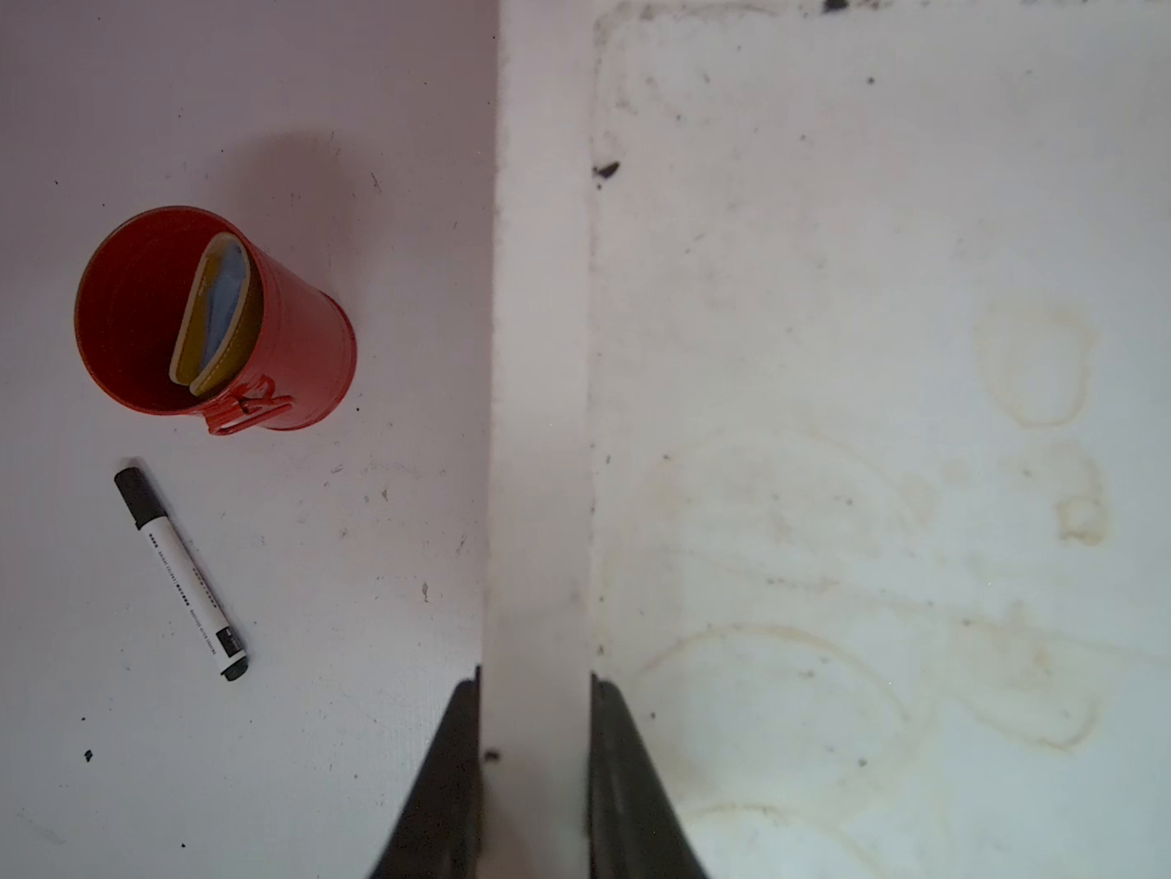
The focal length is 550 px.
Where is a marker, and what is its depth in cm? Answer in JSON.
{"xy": [140, 498], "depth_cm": 36.0}
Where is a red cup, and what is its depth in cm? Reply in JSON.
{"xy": [288, 384], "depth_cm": 29.4}
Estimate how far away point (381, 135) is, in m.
0.381
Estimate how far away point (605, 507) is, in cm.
11.0
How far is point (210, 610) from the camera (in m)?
0.350
